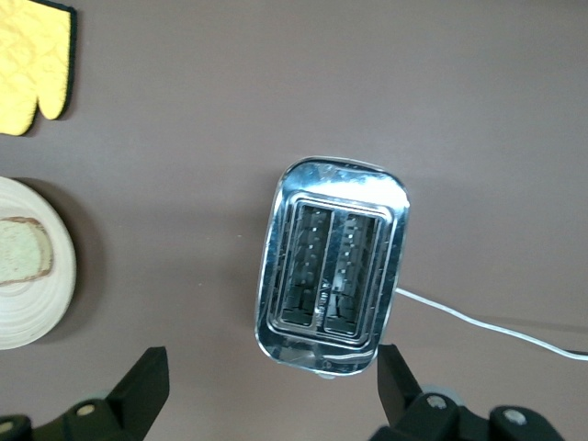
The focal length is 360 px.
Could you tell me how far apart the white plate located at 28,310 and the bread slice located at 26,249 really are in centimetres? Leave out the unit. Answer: 10.8
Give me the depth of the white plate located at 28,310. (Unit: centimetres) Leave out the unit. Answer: 62.1
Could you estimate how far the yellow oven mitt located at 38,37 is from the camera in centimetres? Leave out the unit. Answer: 56.2
